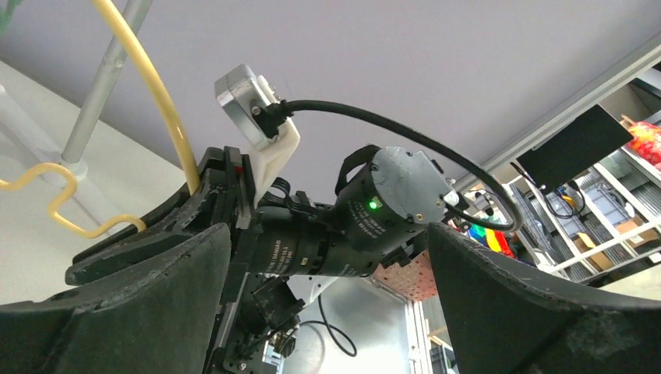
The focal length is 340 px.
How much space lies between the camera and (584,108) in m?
0.639

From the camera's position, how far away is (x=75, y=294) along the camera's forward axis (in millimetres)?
76

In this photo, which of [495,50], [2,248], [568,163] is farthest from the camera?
[568,163]

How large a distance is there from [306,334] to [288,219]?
0.553m

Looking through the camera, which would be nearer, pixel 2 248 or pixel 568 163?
pixel 2 248

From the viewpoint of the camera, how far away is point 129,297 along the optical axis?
0.074 meters

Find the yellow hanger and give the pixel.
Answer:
(152, 83)

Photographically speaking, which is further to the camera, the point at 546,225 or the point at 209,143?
the point at 546,225

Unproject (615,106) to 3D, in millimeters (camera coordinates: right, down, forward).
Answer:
(3248, -942, 3807)

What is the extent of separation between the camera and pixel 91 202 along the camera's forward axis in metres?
0.555

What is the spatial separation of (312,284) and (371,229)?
0.351m

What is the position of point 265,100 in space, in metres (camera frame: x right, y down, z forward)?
(-0.037, -0.048, 0.183)

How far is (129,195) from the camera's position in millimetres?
618

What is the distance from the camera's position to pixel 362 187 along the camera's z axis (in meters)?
0.206

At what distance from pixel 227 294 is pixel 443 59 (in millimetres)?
580

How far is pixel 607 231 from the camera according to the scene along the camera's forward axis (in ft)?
11.400

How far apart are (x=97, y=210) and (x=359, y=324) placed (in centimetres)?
61.2

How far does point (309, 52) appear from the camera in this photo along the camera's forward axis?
630 millimetres
